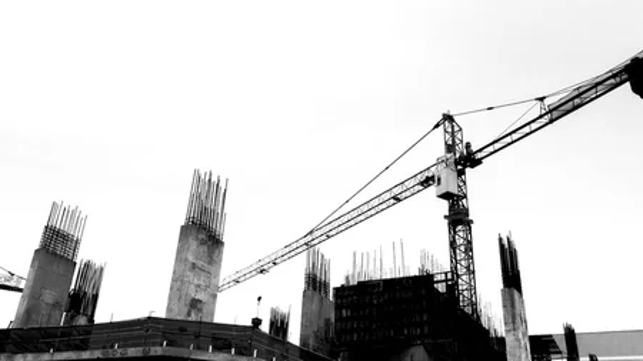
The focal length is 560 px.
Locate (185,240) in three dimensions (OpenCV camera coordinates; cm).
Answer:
(-487, 215, 1974)

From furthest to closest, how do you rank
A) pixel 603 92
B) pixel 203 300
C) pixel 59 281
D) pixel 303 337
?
pixel 603 92 > pixel 303 337 > pixel 59 281 > pixel 203 300

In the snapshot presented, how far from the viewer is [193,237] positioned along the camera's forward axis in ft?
65.1

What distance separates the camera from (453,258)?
42586 mm

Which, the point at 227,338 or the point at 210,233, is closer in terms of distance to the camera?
the point at 227,338

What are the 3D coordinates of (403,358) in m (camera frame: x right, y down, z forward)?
(3.77, 8.25, 26.04)

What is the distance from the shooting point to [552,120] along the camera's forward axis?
139ft

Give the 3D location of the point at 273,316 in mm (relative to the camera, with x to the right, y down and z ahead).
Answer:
(-3339, 9454, 38731)

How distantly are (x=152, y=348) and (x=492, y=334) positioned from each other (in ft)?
104

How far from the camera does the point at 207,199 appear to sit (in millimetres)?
21116

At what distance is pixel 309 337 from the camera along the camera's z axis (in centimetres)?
2842

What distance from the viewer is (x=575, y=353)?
36342 millimetres

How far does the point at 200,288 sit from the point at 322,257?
49.8 feet

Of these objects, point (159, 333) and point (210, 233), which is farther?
point (210, 233)

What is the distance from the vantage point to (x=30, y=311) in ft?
72.3

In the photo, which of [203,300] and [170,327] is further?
[203,300]

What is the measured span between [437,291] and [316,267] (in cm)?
778

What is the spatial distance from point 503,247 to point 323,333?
405 inches

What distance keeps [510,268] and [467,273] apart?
52.7 ft

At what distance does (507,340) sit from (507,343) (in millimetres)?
117

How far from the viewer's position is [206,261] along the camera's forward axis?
20067 millimetres

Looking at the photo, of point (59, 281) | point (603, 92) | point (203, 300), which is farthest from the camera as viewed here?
point (603, 92)

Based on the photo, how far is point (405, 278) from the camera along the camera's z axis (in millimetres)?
28270
